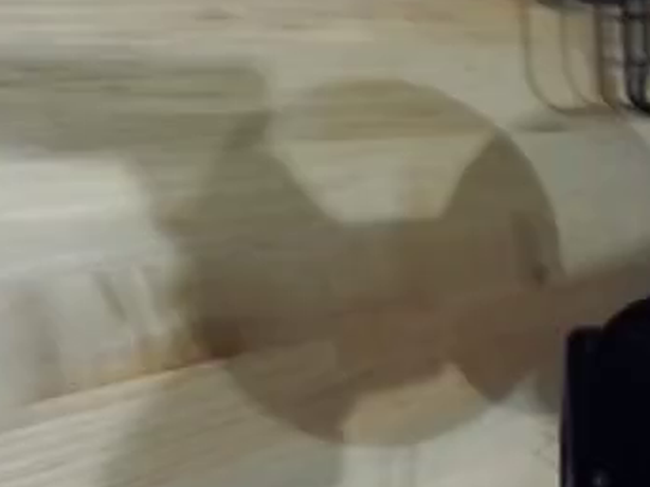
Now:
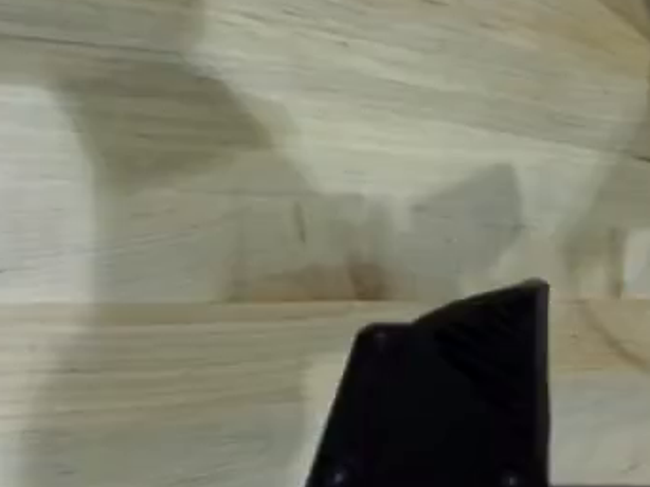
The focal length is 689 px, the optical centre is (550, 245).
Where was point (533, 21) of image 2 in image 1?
[353, 9]
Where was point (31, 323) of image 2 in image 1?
out of view
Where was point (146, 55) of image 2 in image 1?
out of view
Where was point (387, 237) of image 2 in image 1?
[228, 286]
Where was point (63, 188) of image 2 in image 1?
out of view
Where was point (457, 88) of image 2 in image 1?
[274, 104]
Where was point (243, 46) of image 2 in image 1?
out of view
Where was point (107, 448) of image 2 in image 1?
out of view
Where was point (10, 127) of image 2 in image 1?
out of view
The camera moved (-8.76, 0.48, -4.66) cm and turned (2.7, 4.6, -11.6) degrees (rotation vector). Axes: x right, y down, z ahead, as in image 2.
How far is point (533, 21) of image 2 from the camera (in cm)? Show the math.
In image 1: (353, 9)
Lens distortion: small
With the camera's turn undone = (353, 9) rotated by (-2.7, -4.6, 11.6) degrees = (345, -1)
Shift in x = 345 - 533 = -188 px
Pixels from centre = 345 - 550 = -205 px
Depth = (focal length × move right - pixels from centre × move ahead) / shift = (689 × (-8.76) - (-205) × (-4.66)) / (-188) = (-6035.64 - 955.3) / (-188) = -6990.94 / (-188) = 37.2 cm
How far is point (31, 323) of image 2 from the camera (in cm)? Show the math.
In image 1: out of view, so can't triangulate
Depth ≈ 25.5 cm
